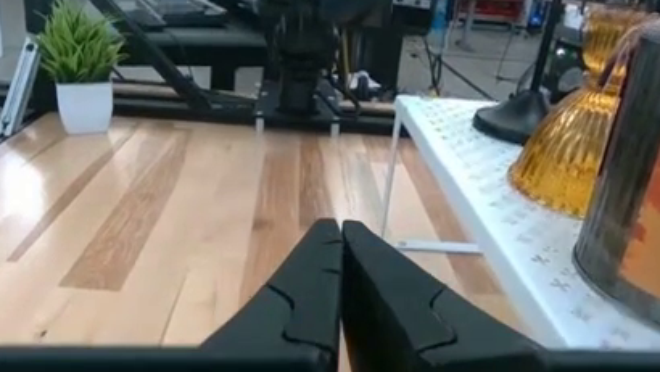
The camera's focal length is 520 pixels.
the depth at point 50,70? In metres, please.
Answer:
roughly 0.608 metres
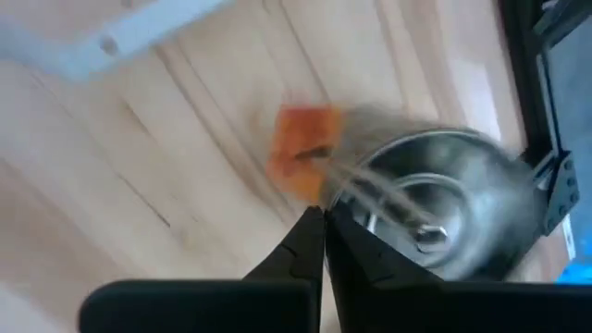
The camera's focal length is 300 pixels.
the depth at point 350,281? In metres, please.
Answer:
roughly 0.071 metres
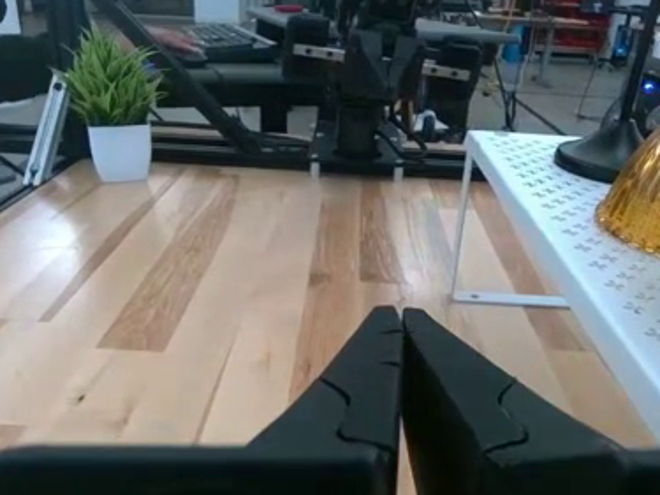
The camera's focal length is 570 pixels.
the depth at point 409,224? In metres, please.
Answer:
roughly 0.609 metres
